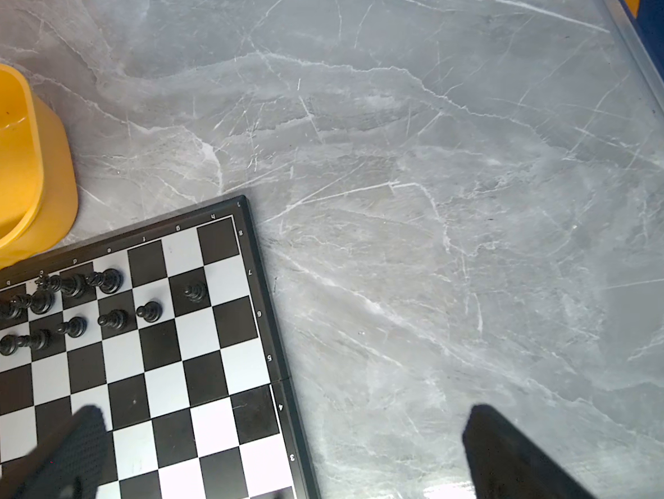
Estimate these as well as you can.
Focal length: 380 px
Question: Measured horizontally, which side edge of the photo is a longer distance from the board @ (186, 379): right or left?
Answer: right

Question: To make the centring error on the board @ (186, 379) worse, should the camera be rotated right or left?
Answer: right

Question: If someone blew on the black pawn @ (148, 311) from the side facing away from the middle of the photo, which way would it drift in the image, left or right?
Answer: right

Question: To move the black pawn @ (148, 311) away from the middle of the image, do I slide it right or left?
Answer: left

